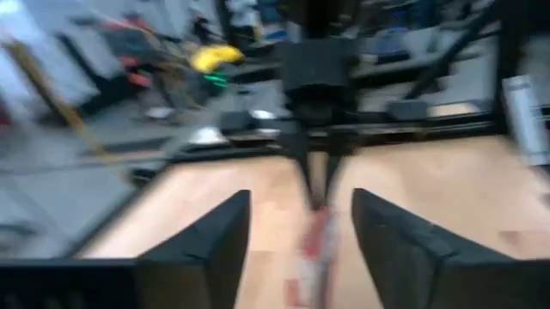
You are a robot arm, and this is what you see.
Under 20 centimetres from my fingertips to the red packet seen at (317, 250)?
Yes
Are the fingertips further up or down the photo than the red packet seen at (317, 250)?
Up
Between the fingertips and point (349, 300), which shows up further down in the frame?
Point (349, 300)
